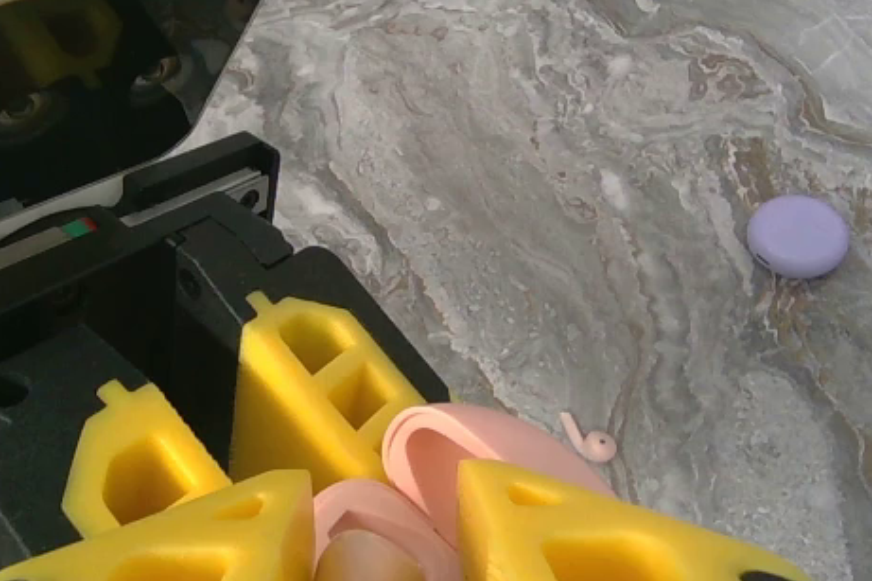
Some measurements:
Q: From the camera's perspective, is 'to the right of the loose earbud at (591,438)' a wrong description of where the flat lilac round disc at (799,235) is?
A: no
Q: When a scanner sweeps this picture from top to bottom, does it reach the loose earbud at (591,438) later than the flat lilac round disc at (799,235)?
A: yes
Q: Moving the center of a region of interest from the loose earbud at (591,438) over to the flat lilac round disc at (799,235), is the horizontal move to the right or left?
A: right
